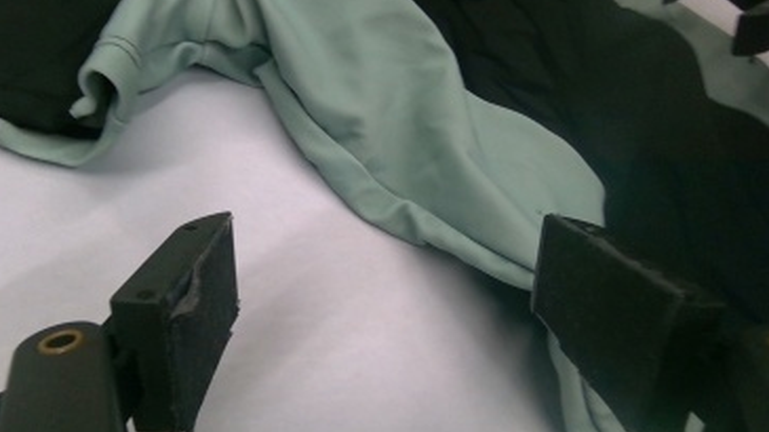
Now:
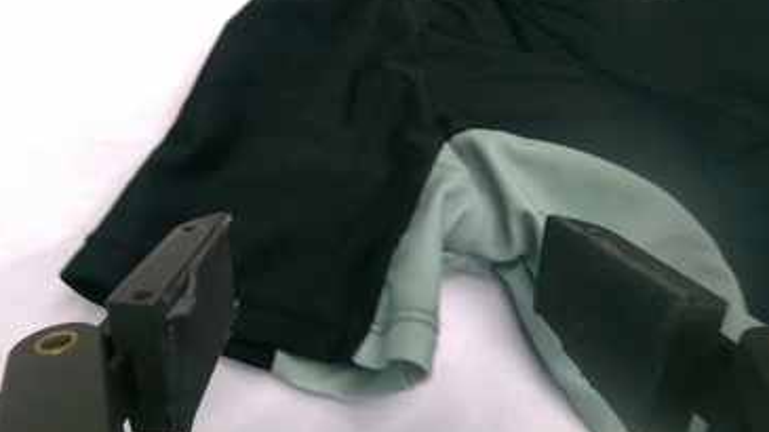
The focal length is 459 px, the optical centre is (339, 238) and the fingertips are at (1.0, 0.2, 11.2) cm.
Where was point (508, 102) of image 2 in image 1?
out of view
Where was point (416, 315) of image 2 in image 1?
[111, 40]
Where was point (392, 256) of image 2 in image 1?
[110, 19]
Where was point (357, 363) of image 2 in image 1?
[73, 115]
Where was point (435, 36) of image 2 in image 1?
out of view
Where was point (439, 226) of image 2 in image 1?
out of view
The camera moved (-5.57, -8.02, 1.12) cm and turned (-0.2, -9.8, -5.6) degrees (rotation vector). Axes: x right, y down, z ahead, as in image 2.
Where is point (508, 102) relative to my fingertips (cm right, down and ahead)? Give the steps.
Same point in image 1: out of view, so can't triangulate
Estimated depth: about 18.5 cm
Right of the camera = (x - centre x) * depth / focal length = (508 - 339) * 18.5 / 459 = 6.8 cm
Down from the camera = (y - centre y) * depth / focal length = (102 - 238) * 18.5 / 459 = -5.5 cm
Offset = (right, down, depth) - fingertips = (6.8, -5.5, 18.5) - (1.0, 0.2, 11.2) = (5.8, -5.7, 7.3) cm
Would closing now pinch that exact spot? no
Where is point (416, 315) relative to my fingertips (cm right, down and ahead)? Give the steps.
Same point in image 1: (111, 40)
Lens distortion: small
Corrected for the turn = (111, 40) rotated by (0.2, 9.8, 5.6) degrees = (220, 34)
Shift in y = 34 - 315 = -281 px
Pixels from centre = 34 - 238 = -204 px
Depth = (focal length * move down - pixels from centre * move ahead) / shift = (459 * (-8.02) - (-204) * 1.12) / (-281) = (-3681.18 - (-228.48)) / (-281) = -3452.7 / (-281) = 12.3 cm
Right of the camera = (x - centre x) * depth / focal length = (416 - 339) * 12.3 / 459 = 2.1 cm
Down from the camera = (y - centre y) * depth / focal length = (315 - 238) * 12.3 / 459 = 2.1 cm
Offset = (right, down, depth) - fingertips = (2.1, 2.1, 12.3) - (1.0, 0.2, 11.2) = (1.1, 1.9, 1.1) cm
Would closing now pinch that exact spot? no
